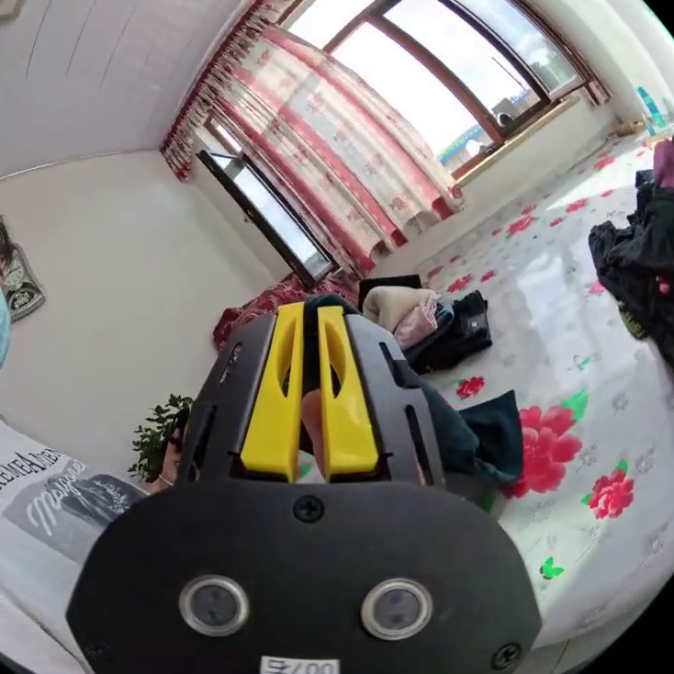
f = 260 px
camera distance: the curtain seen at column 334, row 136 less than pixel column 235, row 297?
yes
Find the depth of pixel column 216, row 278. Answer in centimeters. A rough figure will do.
214 cm
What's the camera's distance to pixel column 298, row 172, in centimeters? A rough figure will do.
199 cm
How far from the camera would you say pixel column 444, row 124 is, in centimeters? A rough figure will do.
159 cm
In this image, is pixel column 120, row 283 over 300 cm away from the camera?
no
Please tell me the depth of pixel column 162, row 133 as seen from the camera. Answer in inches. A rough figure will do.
70 in
